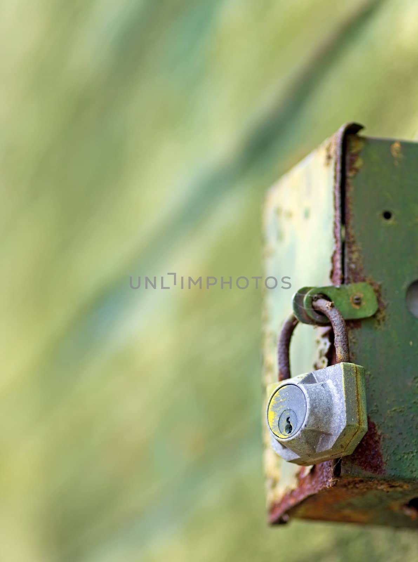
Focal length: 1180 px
Does a 0.02 meters opening suffice to grasp the padlock shackle across its width? Reply YES or NO. NO
Before I do anything, I need to know how wide the padlock is. about 0.045 meters
Depth reading at the padlock? about 0.545 meters
Check the length of the padlock. about 0.075 meters
Tell me the distance from the viewpoint to the padlock shackle. about 0.600 meters
Calculate the distance from the padlock shackle located at [294, 322] to the padlock located at [318, 401]. about 0.066 meters
